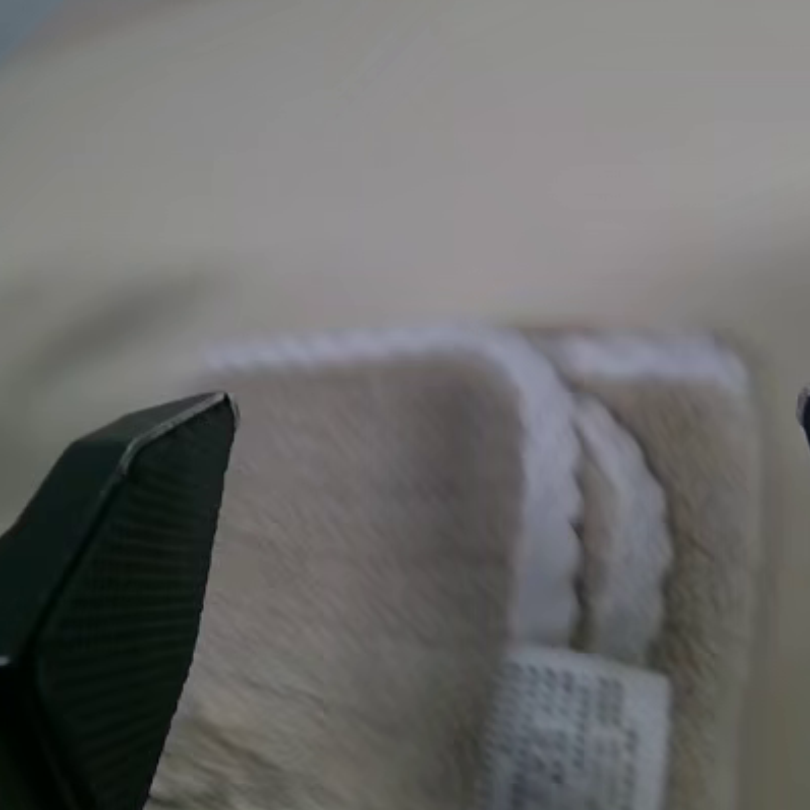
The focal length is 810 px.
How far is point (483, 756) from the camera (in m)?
0.15
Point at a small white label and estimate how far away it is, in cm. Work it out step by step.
Location: (570, 745)
Edge pixels: (487, 745), (667, 760)
Span in the image = √((667 − 487)² + (760 − 745)²) = 181 px
Real span ≈ 3.3 cm
Distance from the camera = focal length × real span ÷ span in the image = 810 × 3.3 ÷ 181 = 14.8 cm
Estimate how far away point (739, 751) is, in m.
0.13
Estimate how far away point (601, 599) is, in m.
0.15
